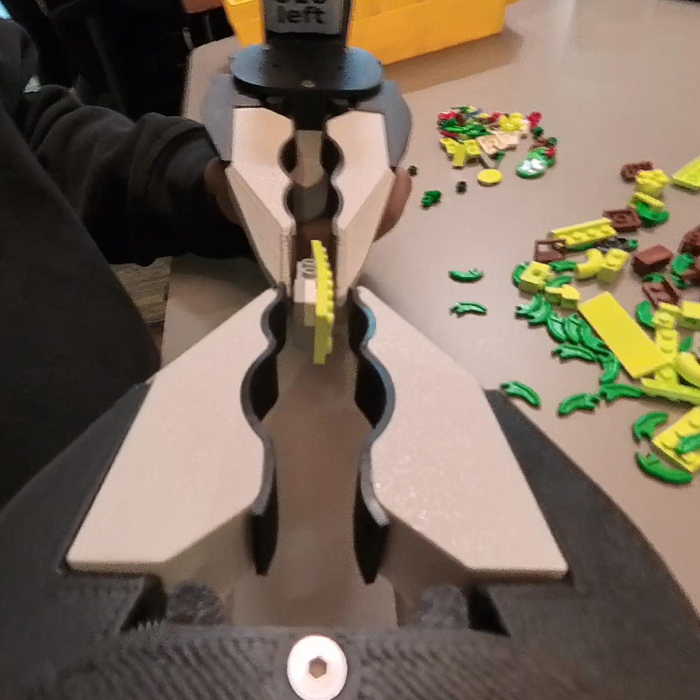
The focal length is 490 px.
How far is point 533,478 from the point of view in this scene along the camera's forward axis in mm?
78

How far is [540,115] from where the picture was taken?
378 millimetres

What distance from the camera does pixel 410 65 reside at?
0.503 m

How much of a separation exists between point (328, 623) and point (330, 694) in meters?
0.148

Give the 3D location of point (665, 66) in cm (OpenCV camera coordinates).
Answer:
(25.7, -23.5, 41.0)

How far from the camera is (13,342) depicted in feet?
0.708

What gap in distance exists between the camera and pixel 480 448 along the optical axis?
0.083 meters

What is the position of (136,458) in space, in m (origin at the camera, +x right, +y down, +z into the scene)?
(-0.035, 0.017, 0.077)

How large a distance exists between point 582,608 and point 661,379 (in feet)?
0.645

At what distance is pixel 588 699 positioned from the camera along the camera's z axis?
51mm

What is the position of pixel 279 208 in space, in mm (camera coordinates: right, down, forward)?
(-26, -52, 172)

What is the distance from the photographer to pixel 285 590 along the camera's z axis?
194mm

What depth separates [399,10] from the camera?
0.470 meters

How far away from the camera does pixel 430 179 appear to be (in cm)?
36.2
